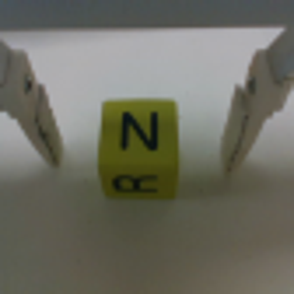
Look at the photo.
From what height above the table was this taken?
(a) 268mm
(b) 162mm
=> b
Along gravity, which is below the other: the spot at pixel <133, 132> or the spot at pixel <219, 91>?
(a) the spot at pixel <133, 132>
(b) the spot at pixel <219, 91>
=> b
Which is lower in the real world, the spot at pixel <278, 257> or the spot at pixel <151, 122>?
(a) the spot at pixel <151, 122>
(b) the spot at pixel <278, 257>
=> b
